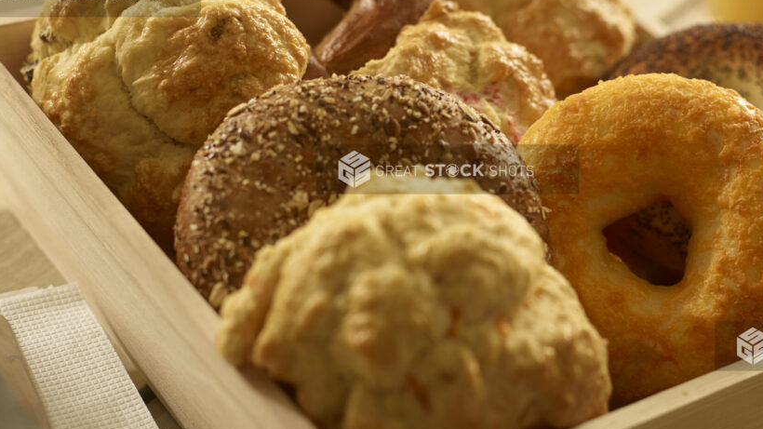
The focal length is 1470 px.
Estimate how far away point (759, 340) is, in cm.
40.5
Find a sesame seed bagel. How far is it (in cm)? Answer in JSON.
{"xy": [309, 166], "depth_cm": 39.0}
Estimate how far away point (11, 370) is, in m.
0.402
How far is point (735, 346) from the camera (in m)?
0.405
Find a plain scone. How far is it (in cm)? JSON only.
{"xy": [420, 329], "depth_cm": 34.3}
